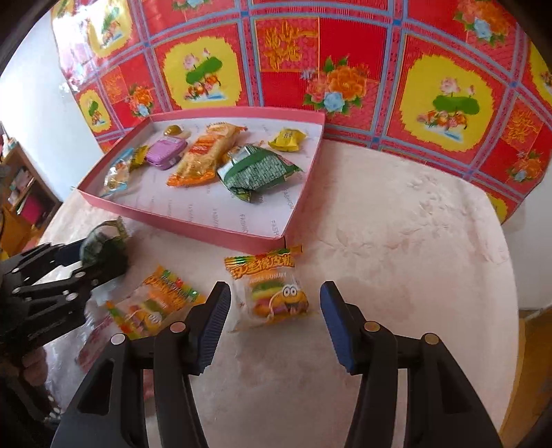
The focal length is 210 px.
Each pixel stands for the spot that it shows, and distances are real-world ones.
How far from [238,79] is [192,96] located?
0.245 feet

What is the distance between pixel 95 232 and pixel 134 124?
0.273m

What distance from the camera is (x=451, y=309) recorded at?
107 millimetres

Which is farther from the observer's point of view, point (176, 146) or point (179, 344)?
point (176, 146)

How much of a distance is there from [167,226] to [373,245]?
0.519 ft

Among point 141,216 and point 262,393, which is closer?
point 262,393

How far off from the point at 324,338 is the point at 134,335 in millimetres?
113

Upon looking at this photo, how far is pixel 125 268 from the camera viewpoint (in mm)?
141

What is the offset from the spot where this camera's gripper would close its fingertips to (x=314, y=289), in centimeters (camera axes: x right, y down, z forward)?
(2.3, 0.2, 0.4)

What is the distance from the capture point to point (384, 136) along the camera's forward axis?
0.205 m

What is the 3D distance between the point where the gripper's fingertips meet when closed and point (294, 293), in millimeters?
20

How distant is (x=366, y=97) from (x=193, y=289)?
23.7 cm

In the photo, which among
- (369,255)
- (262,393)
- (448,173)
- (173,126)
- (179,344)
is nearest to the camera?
(179,344)

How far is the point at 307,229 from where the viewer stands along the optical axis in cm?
16.0

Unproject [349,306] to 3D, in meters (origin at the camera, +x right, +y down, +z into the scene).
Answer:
(0.034, 0.035, 0.090)

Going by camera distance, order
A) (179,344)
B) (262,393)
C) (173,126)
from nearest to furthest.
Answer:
(179,344) → (262,393) → (173,126)

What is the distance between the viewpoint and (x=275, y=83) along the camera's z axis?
19.3 cm

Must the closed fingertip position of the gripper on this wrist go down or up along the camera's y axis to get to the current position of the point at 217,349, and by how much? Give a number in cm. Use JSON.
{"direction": "down", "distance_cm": 3.7}

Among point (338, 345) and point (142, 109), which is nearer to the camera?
point (338, 345)

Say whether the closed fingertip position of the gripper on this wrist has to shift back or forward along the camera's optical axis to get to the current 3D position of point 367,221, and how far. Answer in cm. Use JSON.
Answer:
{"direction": "forward", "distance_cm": 3.1}

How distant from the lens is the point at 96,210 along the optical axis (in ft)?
0.635

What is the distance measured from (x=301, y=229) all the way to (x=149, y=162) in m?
0.199

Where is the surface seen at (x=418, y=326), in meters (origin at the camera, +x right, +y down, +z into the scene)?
(0.094, 0.064, 0.108)

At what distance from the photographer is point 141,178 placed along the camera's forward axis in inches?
8.34

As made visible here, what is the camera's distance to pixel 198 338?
0.069m

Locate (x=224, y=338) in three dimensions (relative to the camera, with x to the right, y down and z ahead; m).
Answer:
(-0.033, 0.067, 0.118)

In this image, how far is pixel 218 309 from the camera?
0.093 m
